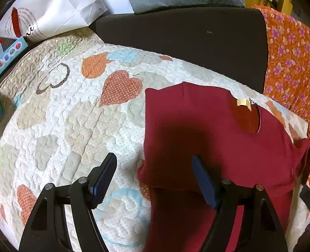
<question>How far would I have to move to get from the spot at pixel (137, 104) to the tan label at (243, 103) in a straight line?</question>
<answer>~0.231 metres</answer>
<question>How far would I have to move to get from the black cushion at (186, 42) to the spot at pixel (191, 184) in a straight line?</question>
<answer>~0.354 metres</answer>
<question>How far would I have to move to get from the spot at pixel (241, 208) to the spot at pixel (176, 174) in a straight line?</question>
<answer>~0.131 metres</answer>
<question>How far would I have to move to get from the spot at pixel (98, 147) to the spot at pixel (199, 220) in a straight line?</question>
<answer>~0.188 metres</answer>
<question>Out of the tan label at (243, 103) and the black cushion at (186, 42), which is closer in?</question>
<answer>The closer one is the tan label.</answer>
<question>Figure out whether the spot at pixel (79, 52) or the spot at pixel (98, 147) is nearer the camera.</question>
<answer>The spot at pixel (98, 147) is nearer the lens.</answer>
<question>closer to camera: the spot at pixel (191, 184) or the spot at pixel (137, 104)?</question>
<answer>Pretty sure it's the spot at pixel (191, 184).</answer>
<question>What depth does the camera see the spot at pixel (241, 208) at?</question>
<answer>Approximately 0.134 metres.</answer>
